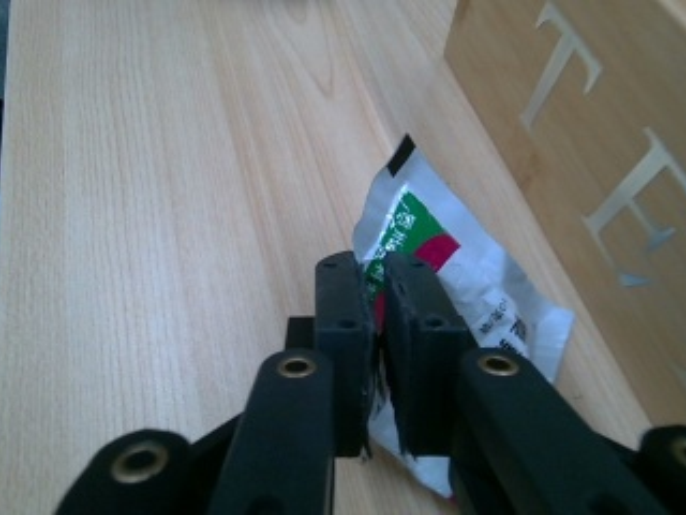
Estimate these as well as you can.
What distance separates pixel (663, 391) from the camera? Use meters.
Somewhere near 0.126 m.
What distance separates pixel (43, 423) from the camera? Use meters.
Somewhere near 0.123 m.
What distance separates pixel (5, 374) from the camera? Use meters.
Somewhere near 0.128 m.
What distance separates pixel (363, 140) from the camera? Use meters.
Somewhere near 0.178 m.
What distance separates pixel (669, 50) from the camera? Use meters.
Somewhere near 0.104 m.
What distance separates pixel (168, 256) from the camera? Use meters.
Somewhere near 0.149 m.
